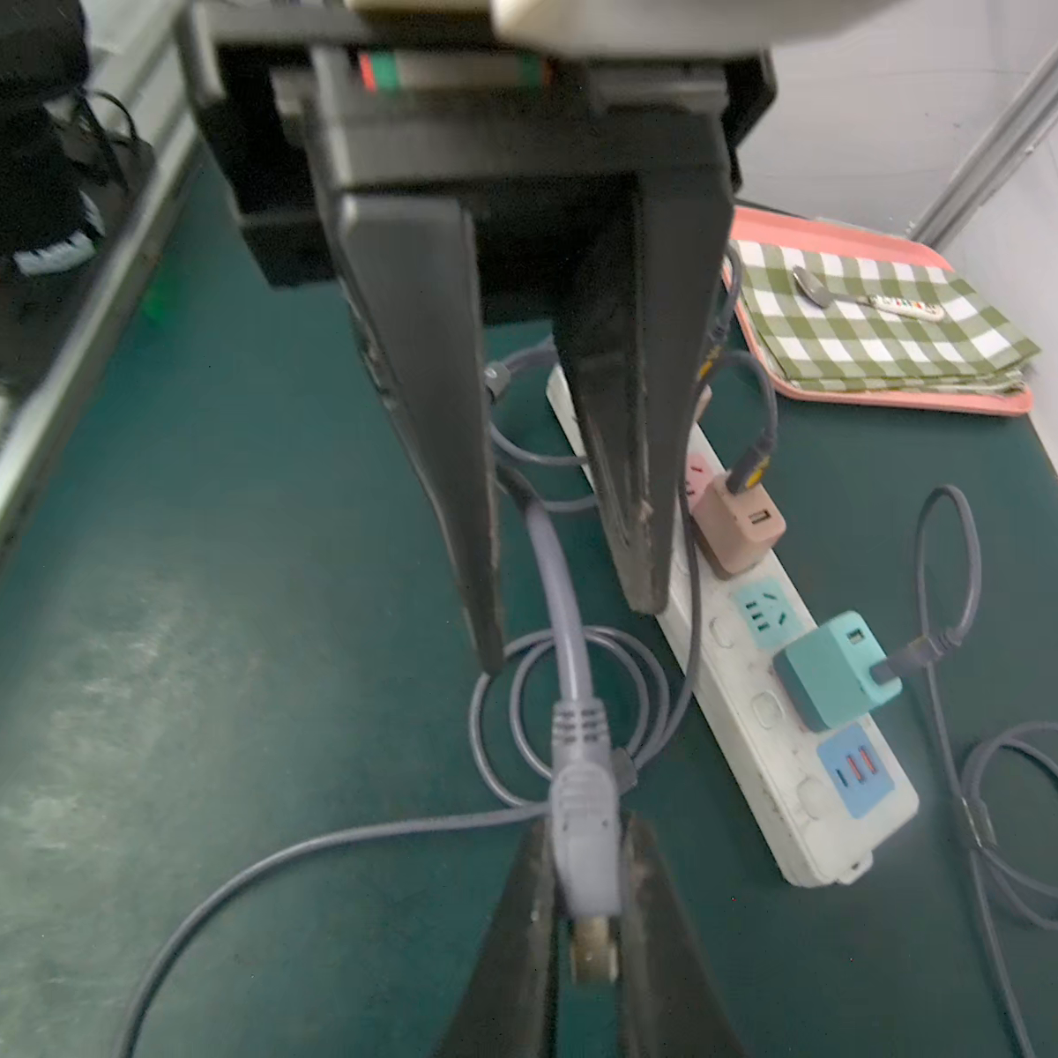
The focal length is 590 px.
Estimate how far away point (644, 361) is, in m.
0.112
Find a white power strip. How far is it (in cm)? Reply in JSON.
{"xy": [825, 784], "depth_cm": 29.9}
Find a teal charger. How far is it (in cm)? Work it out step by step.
Location: (825, 663)
Endpoints: (792, 699), (881, 647)
Apparent size = √((881 − 792)² + (699 − 647)²) = 103 px
Real size ≈ 4.8 cm
Distance from the camera = focal length × real size ÷ apparent size = 590 × 4.8 ÷ 103 = 27.5 cm
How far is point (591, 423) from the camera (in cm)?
13.4
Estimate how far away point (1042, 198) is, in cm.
63.2
